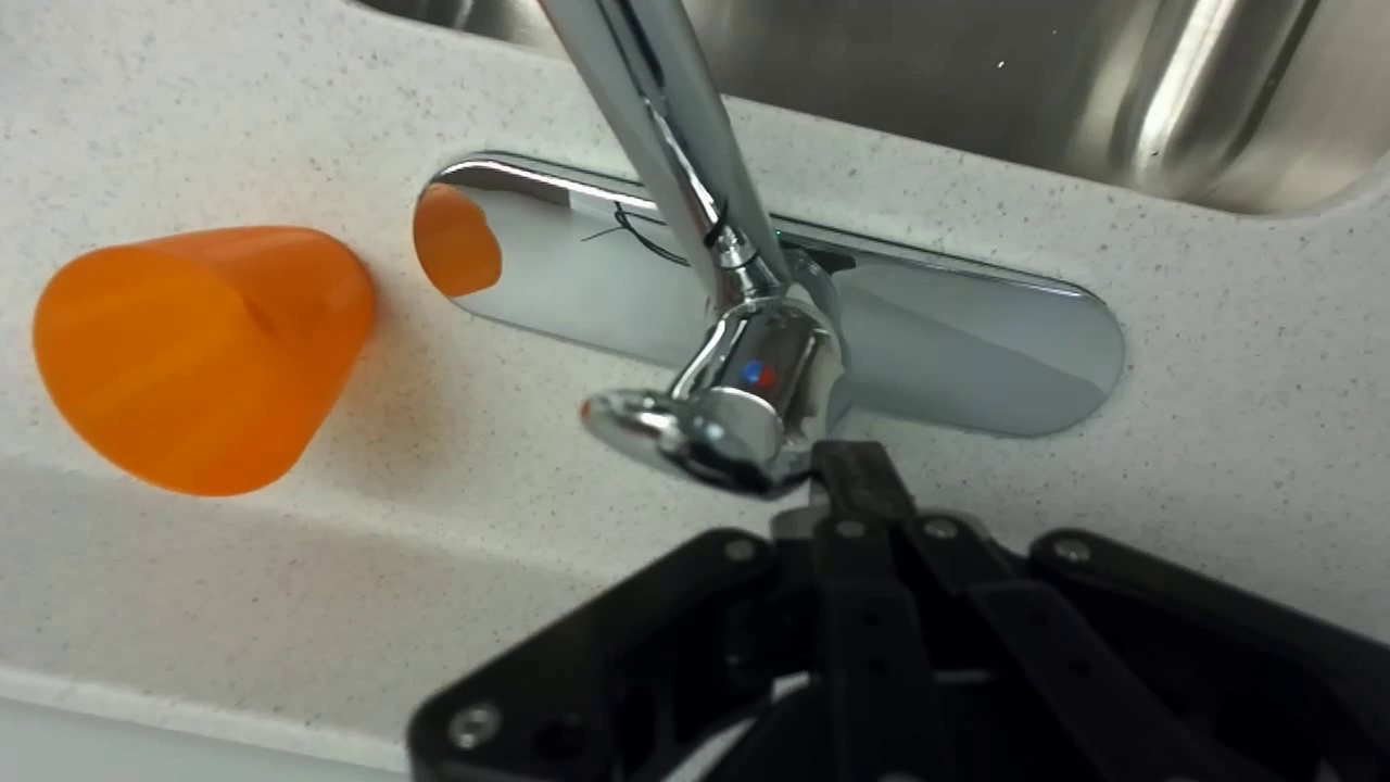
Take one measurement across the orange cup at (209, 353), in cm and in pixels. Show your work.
Real span ≈ 7.8 cm
Edges: (192, 234), (231, 495)
Span in the image = √((231 - 192)² + (495 - 234)²) = 264 px
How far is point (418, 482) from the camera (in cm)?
33.2
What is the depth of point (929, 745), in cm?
7.5
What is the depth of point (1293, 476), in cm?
30.8
